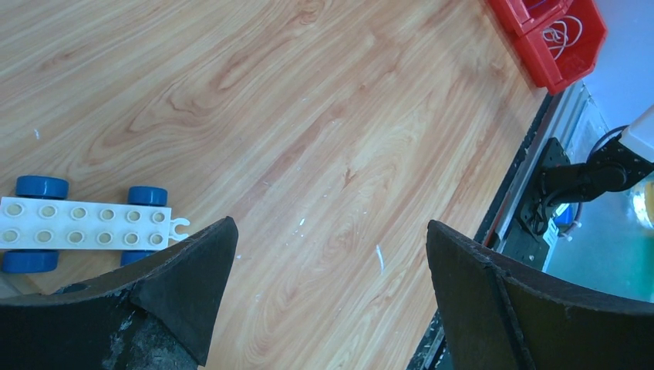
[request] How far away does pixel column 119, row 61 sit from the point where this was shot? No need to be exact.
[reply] About 0.27 meters.
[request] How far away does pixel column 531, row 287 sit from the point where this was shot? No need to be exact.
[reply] About 0.08 meters.
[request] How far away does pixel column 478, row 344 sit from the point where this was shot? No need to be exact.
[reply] About 0.10 meters.
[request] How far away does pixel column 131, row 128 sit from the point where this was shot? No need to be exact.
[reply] About 0.27 meters.
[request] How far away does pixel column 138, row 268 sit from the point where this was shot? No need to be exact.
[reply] About 0.09 meters.
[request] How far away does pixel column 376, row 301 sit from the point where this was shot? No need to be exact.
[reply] About 0.37 meters.
